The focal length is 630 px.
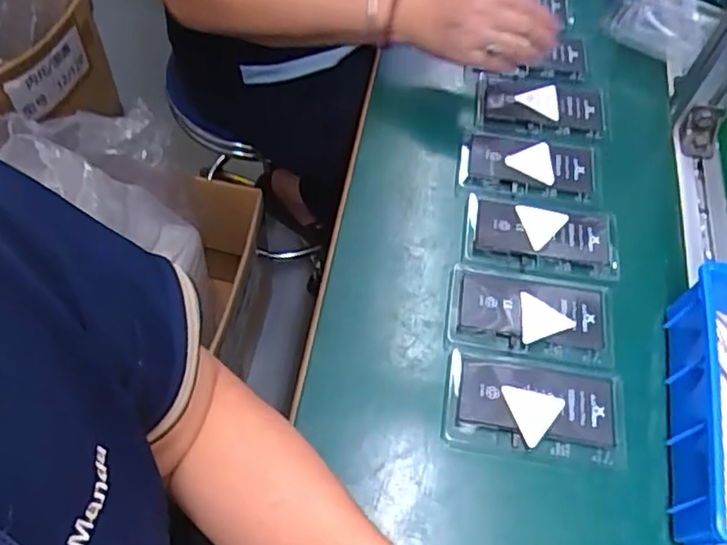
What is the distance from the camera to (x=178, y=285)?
1.249ft

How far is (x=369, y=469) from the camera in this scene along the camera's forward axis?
0.447 metres

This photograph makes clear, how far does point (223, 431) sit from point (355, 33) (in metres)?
0.398

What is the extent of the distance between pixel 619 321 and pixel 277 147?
22.98 inches

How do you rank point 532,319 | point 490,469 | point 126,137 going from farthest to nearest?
point 126,137 > point 532,319 > point 490,469

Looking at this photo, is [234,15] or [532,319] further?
[234,15]

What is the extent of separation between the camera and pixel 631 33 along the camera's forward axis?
0.640 metres

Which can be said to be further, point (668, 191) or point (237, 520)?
point (668, 191)

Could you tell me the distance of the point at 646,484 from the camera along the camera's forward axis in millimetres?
446

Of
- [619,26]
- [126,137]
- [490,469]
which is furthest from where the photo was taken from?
[126,137]

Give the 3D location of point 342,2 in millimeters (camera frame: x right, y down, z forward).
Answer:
(-20, -255, 596)

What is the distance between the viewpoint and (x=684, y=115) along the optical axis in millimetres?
596

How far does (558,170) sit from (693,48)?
183 mm

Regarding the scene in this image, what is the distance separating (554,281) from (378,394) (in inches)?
6.77

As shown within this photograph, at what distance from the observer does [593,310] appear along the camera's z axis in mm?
505

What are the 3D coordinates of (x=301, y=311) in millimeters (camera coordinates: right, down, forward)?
(-136, 85, 1381)

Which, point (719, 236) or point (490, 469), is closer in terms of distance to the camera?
point (490, 469)

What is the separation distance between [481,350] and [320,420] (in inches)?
5.33

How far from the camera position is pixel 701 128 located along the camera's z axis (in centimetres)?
59.5

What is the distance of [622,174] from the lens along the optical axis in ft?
1.903

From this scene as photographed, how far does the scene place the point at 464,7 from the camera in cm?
57.0

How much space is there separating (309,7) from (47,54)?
80.8 centimetres

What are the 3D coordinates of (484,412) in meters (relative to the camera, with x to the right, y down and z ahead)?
(0.088, 0.102, 0.464)
